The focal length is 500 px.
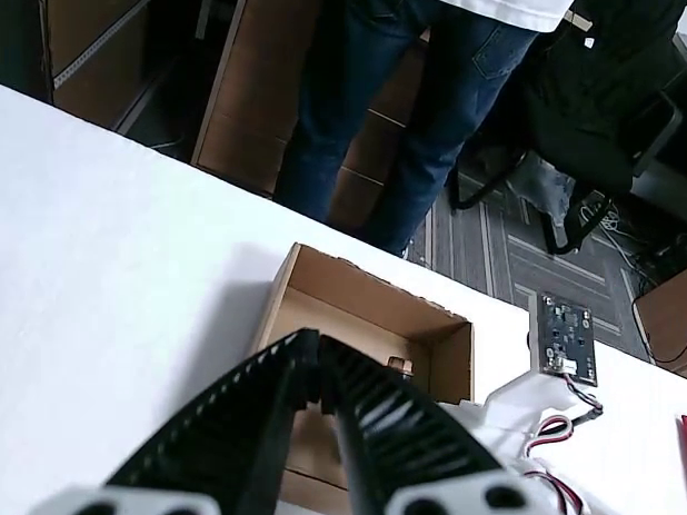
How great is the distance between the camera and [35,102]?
42.1 centimetres

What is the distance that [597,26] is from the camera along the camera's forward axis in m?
1.586

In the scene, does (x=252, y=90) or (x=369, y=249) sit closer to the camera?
(x=369, y=249)

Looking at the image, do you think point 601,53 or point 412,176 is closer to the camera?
point 412,176

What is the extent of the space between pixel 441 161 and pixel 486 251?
0.854 metres

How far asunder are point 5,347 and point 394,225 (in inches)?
39.68

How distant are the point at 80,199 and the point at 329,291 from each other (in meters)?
0.203

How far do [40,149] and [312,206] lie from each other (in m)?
0.841

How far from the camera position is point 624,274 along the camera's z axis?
2.168 meters

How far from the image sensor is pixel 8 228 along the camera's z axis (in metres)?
0.349

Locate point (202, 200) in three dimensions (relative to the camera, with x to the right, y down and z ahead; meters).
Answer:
(-0.121, -0.049, 0.436)

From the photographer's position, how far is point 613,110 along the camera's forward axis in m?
1.791

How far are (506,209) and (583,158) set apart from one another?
0.475 m

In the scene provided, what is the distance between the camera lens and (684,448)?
1.656ft

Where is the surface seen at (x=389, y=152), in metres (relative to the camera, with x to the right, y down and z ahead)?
(0.123, -0.278, 1.337)

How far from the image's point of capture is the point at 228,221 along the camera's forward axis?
43.3 cm

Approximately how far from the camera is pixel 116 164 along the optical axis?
0.420m

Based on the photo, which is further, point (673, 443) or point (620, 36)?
point (620, 36)

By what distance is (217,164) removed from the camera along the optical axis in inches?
55.51

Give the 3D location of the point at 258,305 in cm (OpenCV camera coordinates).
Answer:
(-6.7, 3.8, 39.5)

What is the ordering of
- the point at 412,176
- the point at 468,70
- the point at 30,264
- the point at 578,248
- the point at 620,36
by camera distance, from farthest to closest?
the point at 578,248, the point at 620,36, the point at 412,176, the point at 468,70, the point at 30,264

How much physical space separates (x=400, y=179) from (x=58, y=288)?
889 mm

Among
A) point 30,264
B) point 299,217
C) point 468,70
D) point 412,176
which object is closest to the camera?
point 30,264
